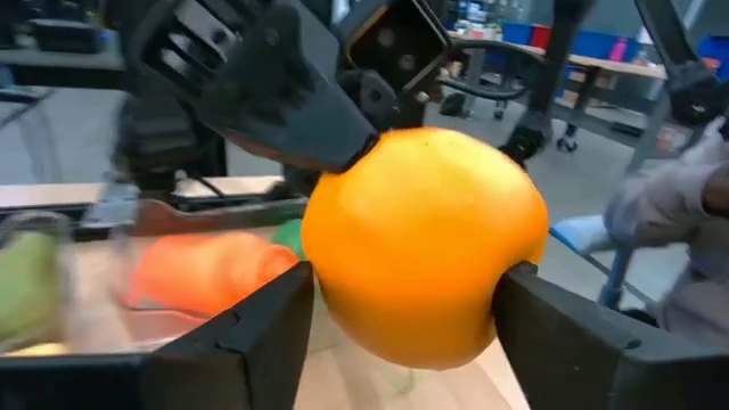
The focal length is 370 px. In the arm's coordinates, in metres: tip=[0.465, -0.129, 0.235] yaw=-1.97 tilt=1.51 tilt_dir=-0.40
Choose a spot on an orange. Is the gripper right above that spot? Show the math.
Orange: at (424, 246)
Where the gripper would land: (401, 272)
Gap right in the image ≈ 0.003 m
Gap up in the image ≈ -0.012 m (measured in the arm's xy plane; from this camera angle, the point appears above the landing spot)
Image right, in the arm's axes = (cos(yaw), sin(yaw)) = (cos(-1.97), sin(-1.97)) = (-0.389, -0.921)
Image up, in the arm's axes = (-sin(yaw), cos(yaw)) = (0.921, -0.389)
Move = gap right × image right + gap up × image up = 0.003 × (-0.389, -0.921) + (-0.012) × (0.921, -0.389) = (-0.012, 0.002) m
Target = tip + move = (0.465, -0.129) + (-0.012, 0.002) = (0.453, -0.127) m
Distance to move = √((-0.012)² + 0.002²) = 0.012 m
Lined up (within 0.02 m)? 0.012 < 0.02, so yes
